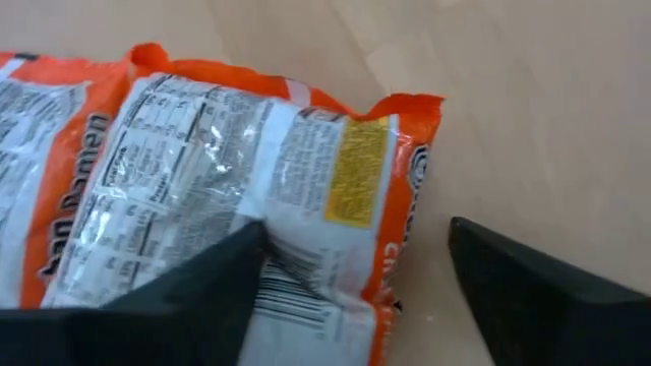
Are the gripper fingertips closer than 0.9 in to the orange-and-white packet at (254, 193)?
no
